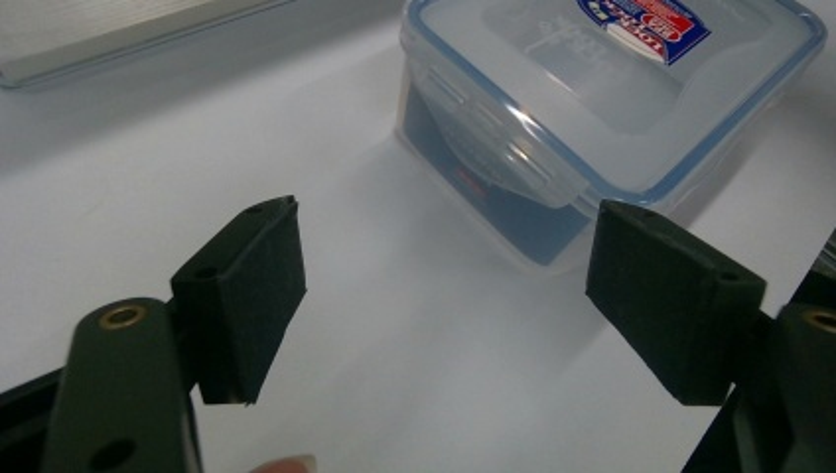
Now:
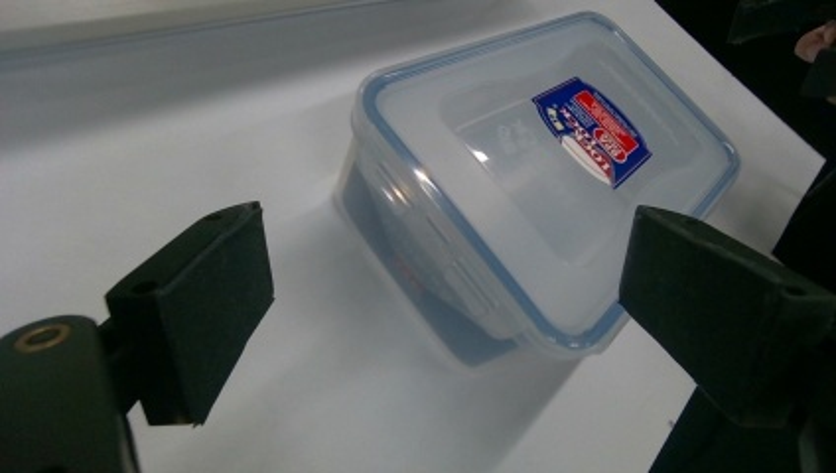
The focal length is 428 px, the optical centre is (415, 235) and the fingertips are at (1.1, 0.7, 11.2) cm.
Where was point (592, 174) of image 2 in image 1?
[643, 54]
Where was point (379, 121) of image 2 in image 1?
[424, 30]
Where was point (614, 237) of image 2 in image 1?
[671, 107]
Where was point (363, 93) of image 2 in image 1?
[407, 8]
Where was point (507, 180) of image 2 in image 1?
[553, 66]
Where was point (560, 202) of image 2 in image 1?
[611, 80]
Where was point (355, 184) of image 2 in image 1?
[412, 103]
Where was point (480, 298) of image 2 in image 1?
[536, 171]
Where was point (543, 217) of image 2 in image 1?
[593, 95]
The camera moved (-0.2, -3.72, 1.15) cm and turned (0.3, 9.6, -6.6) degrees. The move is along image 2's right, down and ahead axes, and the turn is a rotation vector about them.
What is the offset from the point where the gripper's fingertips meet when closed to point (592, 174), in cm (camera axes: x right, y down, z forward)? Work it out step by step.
In image 1: (643, 54)
Lens distortion: small
With the camera's turn undone = (643, 54) rotated by (-0.3, -9.6, 6.6) degrees = (575, 91)
Shift in y = 91 - 174 = -83 px
Pixels from centre = 91 - 235 = -144 px
Depth = (focal length * move down - pixels from centre * move ahead) / shift = (428 * (-3.72) - (-144) * 1.15) / (-83) = (-1592.16 - (-165.6)) / (-83) = -1426.56 / (-83) = 17.2 cm
Right of the camera = (x - centre x) * depth / focal length = (592 - 415) * 17.2 / 428 = 7.1 cm
Down from the camera = (y - centre y) * depth / focal length = (174 - 235) * 17.2 / 428 = -2.5 cm
Offset = (right, down, depth) - fingertips = (7.1, -2.5, 17.2) - (1.1, 0.7, 11.2) = (6.0, -3.2, 6.0) cm
Would closing now pinch that exact spot? no
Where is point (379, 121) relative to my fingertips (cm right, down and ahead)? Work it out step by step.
In image 1: (424, 30)
Lens distortion: small
With the camera's turn undone = (424, 30) rotated by (-0.3, -9.6, 6.6) degrees = (376, 30)
Shift in y = 30 - 121 = -91 px
Pixels from centre = 30 - 235 = -205 px
Depth = (focal length * move down - pixels from centre * move ahead) / shift = (428 * (-3.72) - (-205) * 1.15) / (-91) = (-1592.16 - (-235.75)) / (-91) = -1356.41 / (-91) = 14.9 cm
Right of the camera = (x - centre x) * depth / focal length = (379 - 415) * 14.9 / 428 = -1.3 cm
Down from the camera = (y - centre y) * depth / focal length = (121 - 235) * 14.9 / 428 = -4.0 cm
Offset = (right, down, depth) - fingertips = (-1.3, -4.0, 14.9) - (1.1, 0.7, 11.2) = (-2.4, -4.7, 3.7) cm
Would closing now pinch that exact spot? no
